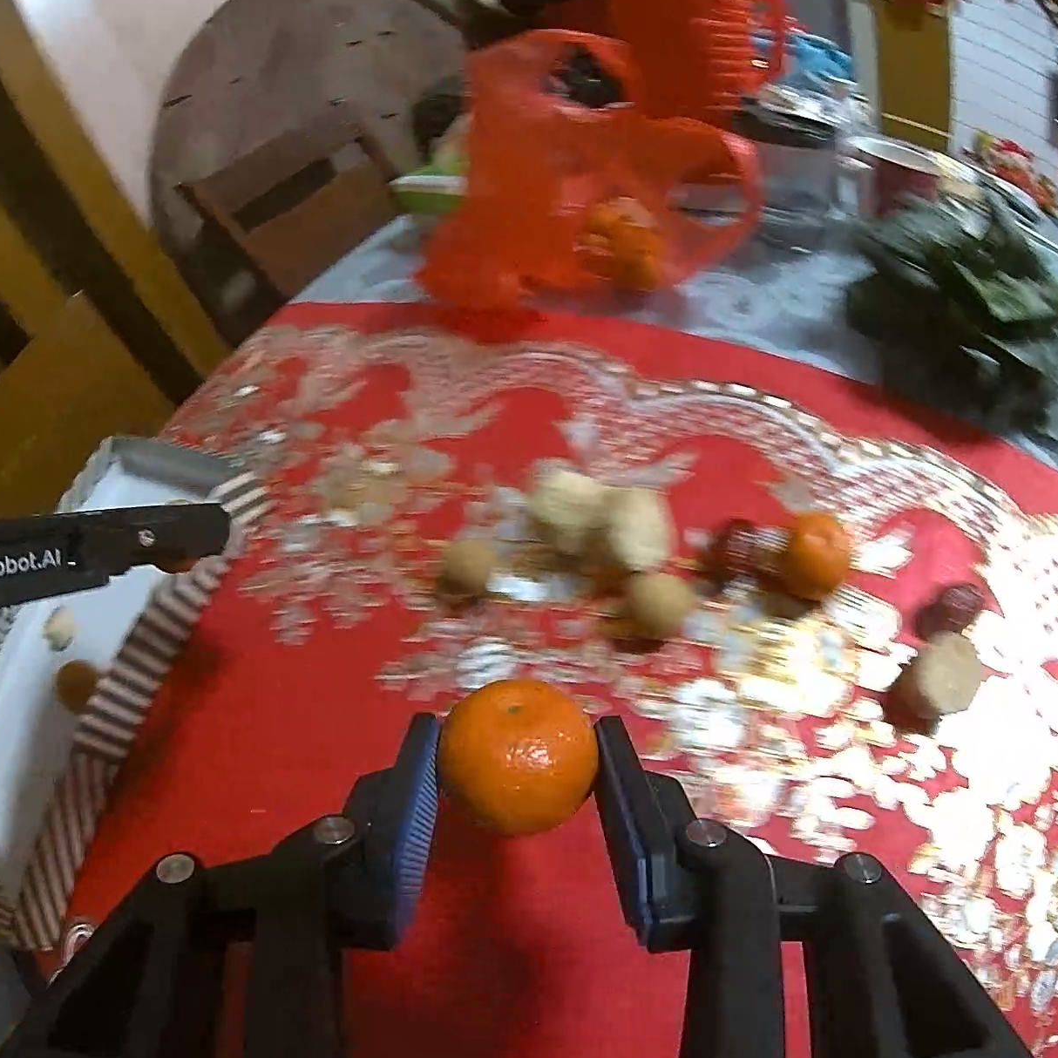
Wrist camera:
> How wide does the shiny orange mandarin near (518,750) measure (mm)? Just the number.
34
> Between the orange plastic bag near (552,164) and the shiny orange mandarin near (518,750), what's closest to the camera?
shiny orange mandarin
